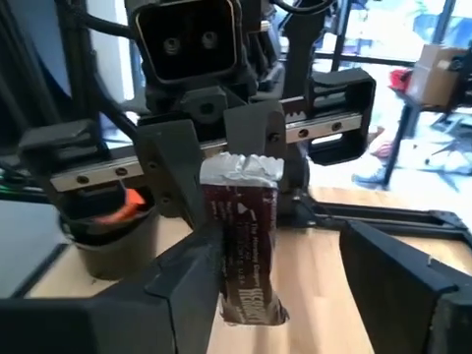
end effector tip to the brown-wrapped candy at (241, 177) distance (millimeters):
26
